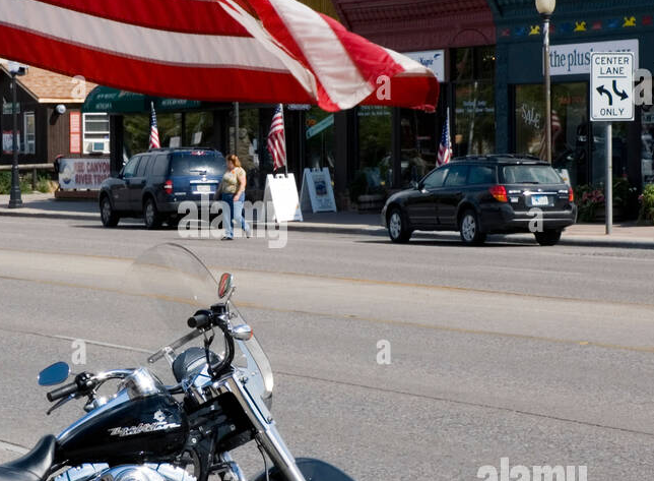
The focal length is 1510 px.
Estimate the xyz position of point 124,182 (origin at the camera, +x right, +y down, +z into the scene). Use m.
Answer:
(-5.10, -1.46, 37.91)

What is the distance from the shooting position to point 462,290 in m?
19.4

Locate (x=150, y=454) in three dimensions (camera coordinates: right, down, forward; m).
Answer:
(-0.65, 0.79, 5.55)

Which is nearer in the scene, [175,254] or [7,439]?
[175,254]

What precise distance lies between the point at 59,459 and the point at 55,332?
9909mm

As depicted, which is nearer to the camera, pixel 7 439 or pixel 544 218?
pixel 7 439

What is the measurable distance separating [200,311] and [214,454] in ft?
1.78

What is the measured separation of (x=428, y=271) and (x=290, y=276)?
220 centimetres

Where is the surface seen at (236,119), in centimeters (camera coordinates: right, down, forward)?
(-265, -352, 4402)

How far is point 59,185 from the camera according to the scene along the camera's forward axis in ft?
182

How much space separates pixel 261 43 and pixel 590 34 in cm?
3271

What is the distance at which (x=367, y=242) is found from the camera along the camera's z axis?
3071cm

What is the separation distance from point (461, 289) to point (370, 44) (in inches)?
573

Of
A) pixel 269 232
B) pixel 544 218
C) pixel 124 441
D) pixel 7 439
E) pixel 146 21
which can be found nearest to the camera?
pixel 146 21

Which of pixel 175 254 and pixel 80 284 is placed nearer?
pixel 175 254

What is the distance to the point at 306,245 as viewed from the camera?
96.5ft

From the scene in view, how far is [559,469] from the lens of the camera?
8883 millimetres

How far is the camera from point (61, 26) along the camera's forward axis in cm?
452

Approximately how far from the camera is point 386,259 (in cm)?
2531

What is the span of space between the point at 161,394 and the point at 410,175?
3610cm

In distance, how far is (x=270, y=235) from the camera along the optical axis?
33.1m

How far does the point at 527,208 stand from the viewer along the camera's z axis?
1127 inches

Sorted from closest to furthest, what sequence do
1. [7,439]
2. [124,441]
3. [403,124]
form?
[124,441] → [7,439] → [403,124]
